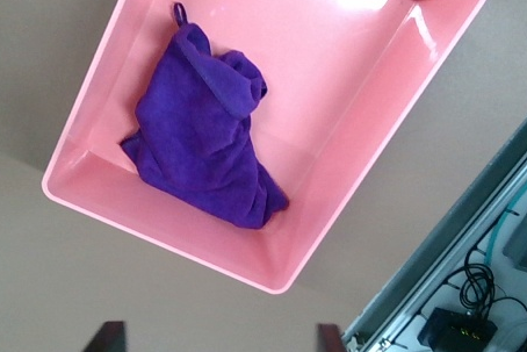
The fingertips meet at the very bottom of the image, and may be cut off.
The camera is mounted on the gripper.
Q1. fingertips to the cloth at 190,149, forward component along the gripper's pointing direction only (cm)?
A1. 29.6 cm.

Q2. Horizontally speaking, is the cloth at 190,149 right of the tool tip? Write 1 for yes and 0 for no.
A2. 0

